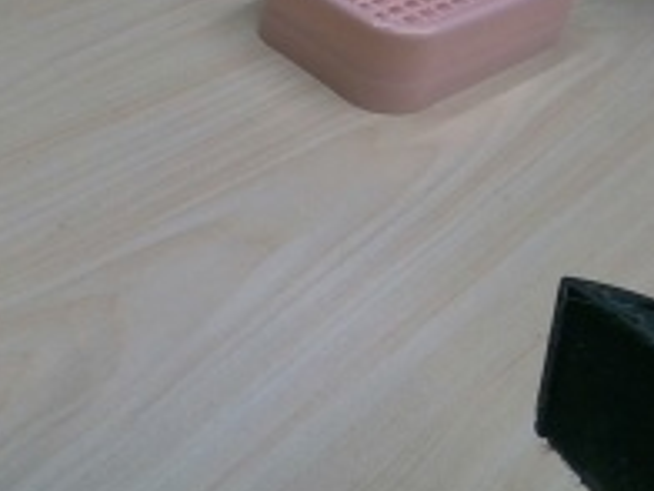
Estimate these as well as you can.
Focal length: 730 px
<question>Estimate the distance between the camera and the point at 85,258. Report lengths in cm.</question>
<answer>21.4 cm.</answer>
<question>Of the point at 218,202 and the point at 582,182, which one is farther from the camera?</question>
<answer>The point at 582,182.</answer>
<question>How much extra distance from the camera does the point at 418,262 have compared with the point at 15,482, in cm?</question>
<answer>7.5 cm.</answer>
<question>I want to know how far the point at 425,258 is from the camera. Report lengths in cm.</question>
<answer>23.9 cm.</answer>
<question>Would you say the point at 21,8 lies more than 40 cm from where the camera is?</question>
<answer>No.</answer>
